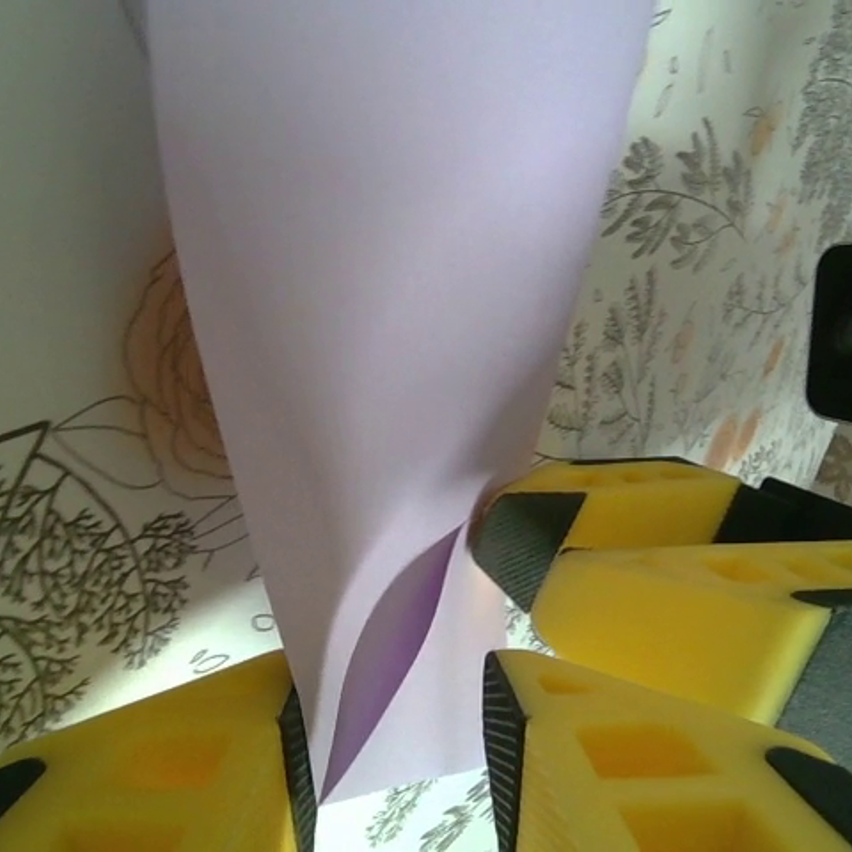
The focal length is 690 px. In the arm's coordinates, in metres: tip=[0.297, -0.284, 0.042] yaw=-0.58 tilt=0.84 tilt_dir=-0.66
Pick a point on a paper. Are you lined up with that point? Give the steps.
Paper: pixel (386, 355)
Where the gripper would land if lowered vertically: (291, 600)
Gap right in the picture ≈ 0.023 m
Gap up in the picture ≈ 0.034 m
Picture right, in the arm's axes = (cos(yaw), sin(yaw)) = (cos(-0.58), sin(-0.58)) = (0.836, -0.548)
Picture up, in the arm's axes = (-sin(yaw), cos(yaw)) = (0.548, 0.836)
Move = gap right · picture right + gap up · picture up = 0.023 · (0.836, -0.548) + 0.034 · (0.548, 0.836) = (0.038, 0.016) m
Target = tip + move = (0.297, -0.284) + (0.038, 0.016) = (0.335, -0.268) m
Distance to move = √(0.038² + 0.016²) = 0.041 m
Lined up (within 0.02 m)? 0.041 ≥ 0.02, so no
